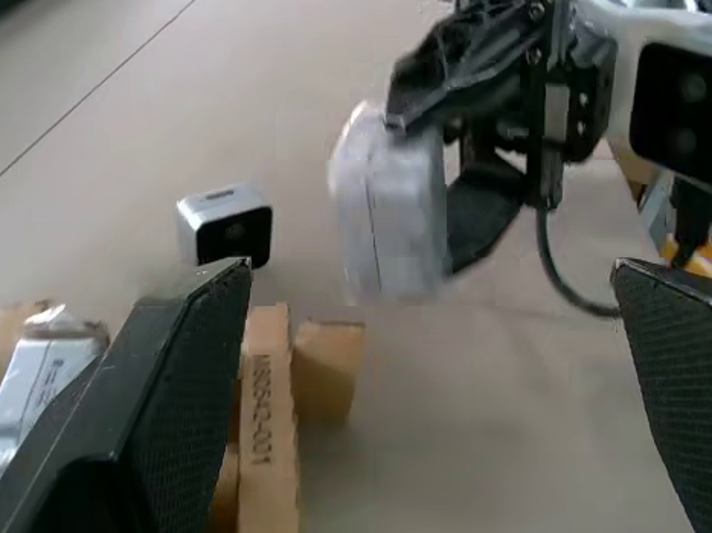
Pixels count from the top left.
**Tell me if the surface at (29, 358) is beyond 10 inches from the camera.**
no

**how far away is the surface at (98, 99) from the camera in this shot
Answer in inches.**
around 16.0 inches

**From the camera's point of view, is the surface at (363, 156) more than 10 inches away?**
no

